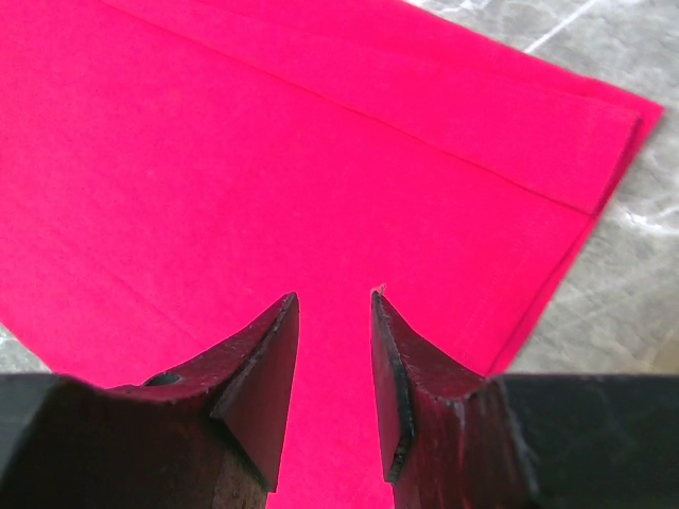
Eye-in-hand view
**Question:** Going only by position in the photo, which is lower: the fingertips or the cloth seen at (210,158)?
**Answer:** the fingertips

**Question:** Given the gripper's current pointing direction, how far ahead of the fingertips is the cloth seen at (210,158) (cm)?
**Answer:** 13.7

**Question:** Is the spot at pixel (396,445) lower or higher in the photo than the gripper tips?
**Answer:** lower

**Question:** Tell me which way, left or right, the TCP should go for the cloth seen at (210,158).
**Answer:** left

